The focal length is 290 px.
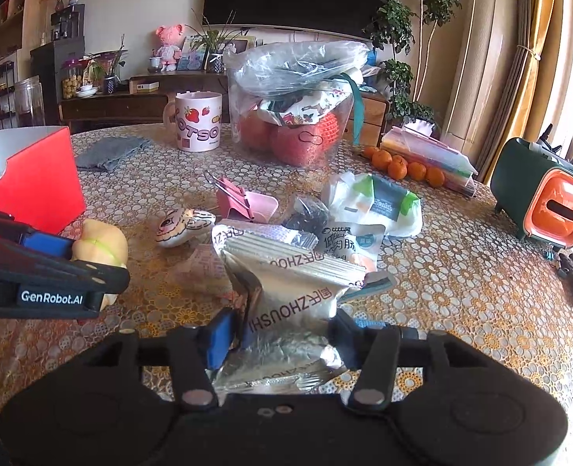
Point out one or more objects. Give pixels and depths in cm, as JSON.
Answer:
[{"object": "silver foil snack packet", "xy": [291, 291], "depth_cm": 12.7}]

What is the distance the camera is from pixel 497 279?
27.9 centimetres

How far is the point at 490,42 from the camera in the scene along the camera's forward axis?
101.1 centimetres

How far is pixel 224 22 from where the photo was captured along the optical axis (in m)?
1.526

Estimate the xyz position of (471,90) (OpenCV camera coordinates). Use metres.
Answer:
(1.017, -0.800, 1.232)

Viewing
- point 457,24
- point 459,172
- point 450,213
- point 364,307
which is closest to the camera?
point 364,307

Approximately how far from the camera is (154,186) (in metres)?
0.357

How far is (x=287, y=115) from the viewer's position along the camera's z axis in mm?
394

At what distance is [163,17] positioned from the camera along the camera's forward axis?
1562 mm

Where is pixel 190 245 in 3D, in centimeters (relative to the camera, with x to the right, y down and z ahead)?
(-9.0, 1.1, 26.6)

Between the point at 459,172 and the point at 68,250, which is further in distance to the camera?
the point at 459,172

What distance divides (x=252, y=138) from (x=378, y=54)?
5.175ft

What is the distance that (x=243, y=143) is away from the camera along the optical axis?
0.471m

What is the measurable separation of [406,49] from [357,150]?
1254mm

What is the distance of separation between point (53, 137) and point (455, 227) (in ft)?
1.666

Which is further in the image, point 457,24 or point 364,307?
point 457,24

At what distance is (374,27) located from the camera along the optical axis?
1320mm

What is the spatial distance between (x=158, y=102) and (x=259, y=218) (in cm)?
179.2
